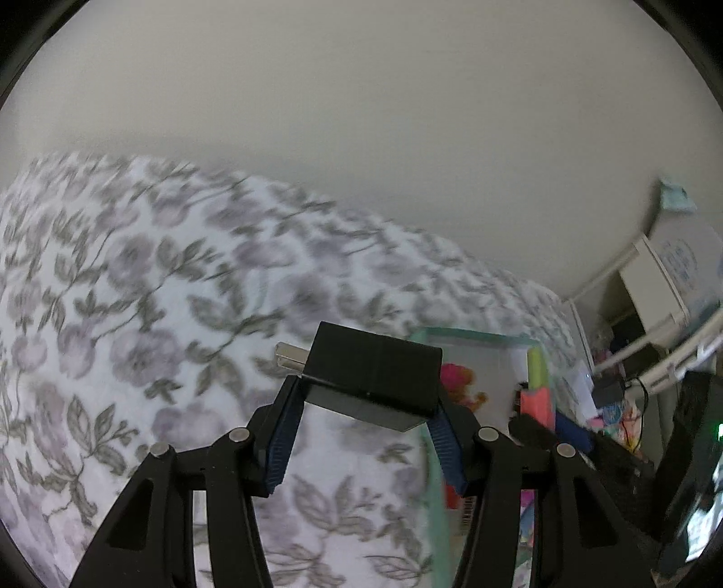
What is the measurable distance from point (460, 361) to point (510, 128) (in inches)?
13.39

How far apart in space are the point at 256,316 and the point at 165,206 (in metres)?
0.203

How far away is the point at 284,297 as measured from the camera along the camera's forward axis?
27.3 centimetres

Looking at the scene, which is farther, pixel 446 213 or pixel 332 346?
pixel 446 213

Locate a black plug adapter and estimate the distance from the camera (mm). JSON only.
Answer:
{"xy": [373, 381], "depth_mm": 106}

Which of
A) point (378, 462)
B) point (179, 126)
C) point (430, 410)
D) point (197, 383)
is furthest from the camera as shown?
point (179, 126)

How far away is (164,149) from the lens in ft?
1.022

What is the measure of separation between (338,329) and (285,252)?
21.6 centimetres

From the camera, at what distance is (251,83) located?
25.7 centimetres

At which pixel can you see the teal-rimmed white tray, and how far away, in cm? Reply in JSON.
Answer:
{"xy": [470, 336], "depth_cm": 31.8}

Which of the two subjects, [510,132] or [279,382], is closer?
[279,382]

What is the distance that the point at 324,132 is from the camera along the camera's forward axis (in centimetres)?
32.4

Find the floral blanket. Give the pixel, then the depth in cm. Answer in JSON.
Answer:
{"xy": [136, 326], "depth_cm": 19.6}

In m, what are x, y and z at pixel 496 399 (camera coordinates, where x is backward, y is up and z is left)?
(-0.309, -0.111, -0.172)

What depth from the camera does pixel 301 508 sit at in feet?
0.589

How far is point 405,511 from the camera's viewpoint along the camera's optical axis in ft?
0.673

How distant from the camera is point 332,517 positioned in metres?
0.184

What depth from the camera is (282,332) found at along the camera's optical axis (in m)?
0.255

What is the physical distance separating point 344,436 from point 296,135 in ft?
1.235

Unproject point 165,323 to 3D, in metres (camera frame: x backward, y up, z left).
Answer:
(-0.211, -0.011, 0.180)
